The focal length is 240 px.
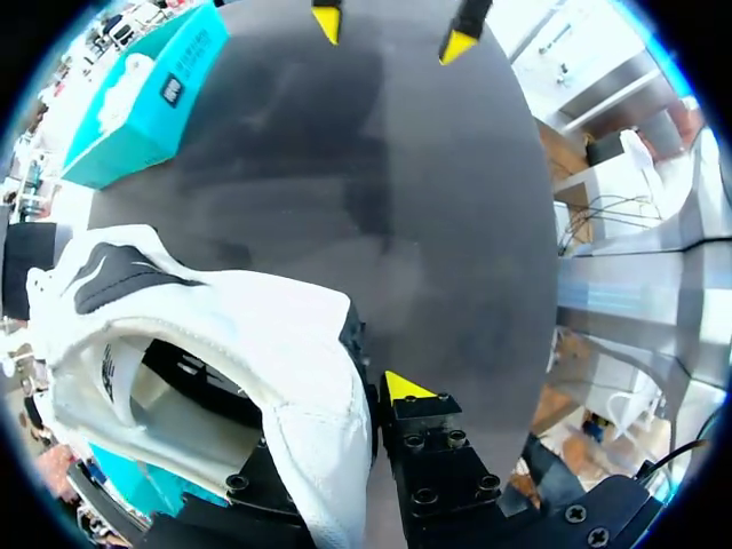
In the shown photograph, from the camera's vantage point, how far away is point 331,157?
0.290 metres

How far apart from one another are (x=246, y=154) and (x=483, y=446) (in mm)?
608

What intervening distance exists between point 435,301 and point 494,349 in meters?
0.126

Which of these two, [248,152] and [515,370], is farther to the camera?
[515,370]

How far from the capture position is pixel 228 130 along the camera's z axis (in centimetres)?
27.9

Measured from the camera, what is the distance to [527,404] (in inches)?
12.55

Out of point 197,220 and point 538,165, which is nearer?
point 197,220

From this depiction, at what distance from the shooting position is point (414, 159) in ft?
0.974

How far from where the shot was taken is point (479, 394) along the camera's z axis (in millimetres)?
312

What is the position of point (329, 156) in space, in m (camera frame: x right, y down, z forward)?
(-0.046, -0.165, 0.290)

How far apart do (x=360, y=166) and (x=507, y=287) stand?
26.7 centimetres

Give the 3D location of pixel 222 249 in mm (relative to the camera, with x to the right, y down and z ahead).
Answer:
(-191, -41, 285)

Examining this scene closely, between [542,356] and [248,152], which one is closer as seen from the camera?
[248,152]

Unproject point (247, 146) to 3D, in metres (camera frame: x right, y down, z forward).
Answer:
(-0.169, -0.192, 0.282)

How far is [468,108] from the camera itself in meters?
0.299

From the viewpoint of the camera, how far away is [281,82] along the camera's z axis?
0.281m

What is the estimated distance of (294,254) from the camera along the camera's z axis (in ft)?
0.957

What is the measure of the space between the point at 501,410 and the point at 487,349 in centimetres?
12.7

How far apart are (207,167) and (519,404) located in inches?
25.12

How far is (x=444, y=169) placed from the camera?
30.0 centimetres

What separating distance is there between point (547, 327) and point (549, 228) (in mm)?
167
